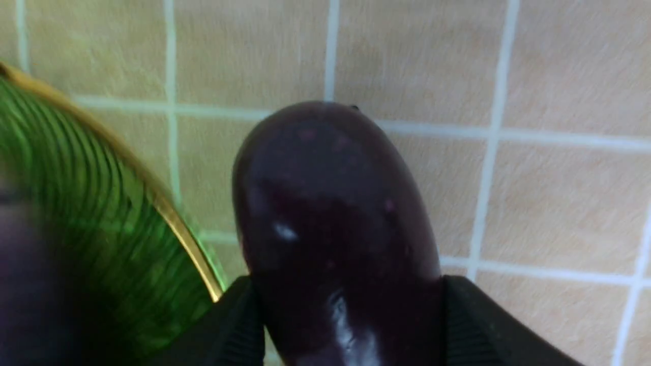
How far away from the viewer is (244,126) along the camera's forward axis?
133mm

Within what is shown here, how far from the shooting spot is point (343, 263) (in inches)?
3.65

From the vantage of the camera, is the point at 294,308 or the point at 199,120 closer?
the point at 294,308

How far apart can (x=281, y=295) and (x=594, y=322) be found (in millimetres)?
93

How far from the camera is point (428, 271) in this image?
102 mm

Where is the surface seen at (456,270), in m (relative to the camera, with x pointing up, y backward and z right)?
(-0.023, -0.134, 0.035)

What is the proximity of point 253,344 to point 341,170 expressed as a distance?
4.5 centimetres

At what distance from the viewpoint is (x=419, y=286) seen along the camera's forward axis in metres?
0.098

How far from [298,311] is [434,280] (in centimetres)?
3.1

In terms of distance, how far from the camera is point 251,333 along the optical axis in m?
0.104

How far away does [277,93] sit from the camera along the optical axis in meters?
0.129

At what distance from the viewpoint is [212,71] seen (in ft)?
0.427

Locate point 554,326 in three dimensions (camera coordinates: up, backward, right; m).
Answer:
(-0.039, -0.133, 0.063)

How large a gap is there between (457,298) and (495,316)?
1.1 cm

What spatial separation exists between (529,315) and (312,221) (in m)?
0.078

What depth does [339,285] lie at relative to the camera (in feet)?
0.303

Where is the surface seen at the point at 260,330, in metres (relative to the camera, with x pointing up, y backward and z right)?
(-0.033, -0.111, -0.018)

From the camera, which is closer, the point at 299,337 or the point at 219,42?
the point at 299,337

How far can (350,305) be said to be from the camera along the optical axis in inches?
3.62
